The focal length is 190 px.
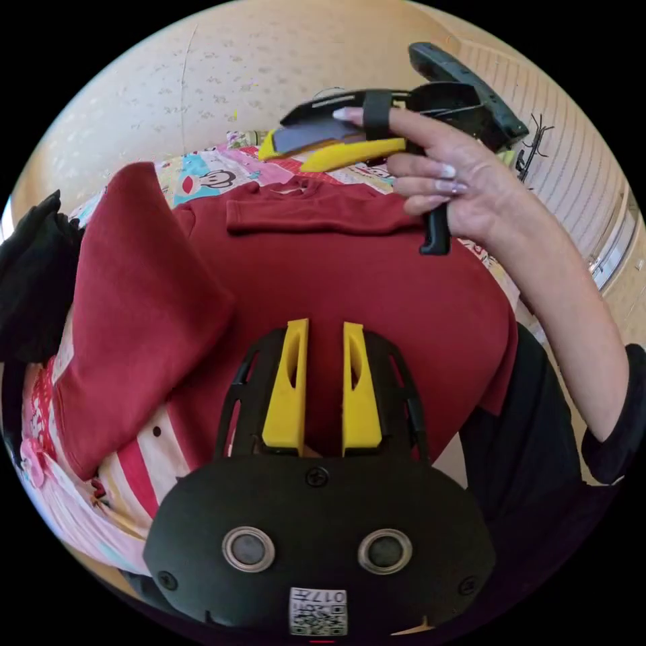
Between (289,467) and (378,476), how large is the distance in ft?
0.088

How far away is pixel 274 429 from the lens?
0.065 m

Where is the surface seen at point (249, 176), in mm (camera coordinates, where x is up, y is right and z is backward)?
(521, -260, -488)

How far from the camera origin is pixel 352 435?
0.064 meters

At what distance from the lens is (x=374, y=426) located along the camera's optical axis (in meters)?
0.067

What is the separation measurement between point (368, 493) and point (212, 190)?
0.653m

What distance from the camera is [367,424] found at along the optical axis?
68 mm

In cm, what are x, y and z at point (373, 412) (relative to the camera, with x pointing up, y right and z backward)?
(-3.3, 1.9, -7.2)

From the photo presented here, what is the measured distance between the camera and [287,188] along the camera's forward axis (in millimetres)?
435

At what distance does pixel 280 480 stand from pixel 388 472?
3.2cm

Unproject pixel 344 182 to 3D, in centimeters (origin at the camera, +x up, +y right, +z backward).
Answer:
(51.2, 6.3, -54.1)

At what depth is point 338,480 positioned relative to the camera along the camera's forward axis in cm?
4.5

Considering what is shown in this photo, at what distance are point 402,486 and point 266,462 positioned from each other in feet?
0.138

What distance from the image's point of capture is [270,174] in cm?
51.4

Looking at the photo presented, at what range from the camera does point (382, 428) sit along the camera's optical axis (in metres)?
0.066

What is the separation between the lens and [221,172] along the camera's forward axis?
1.602ft

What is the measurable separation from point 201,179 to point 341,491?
81.5 cm

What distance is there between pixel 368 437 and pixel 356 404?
0.015 metres
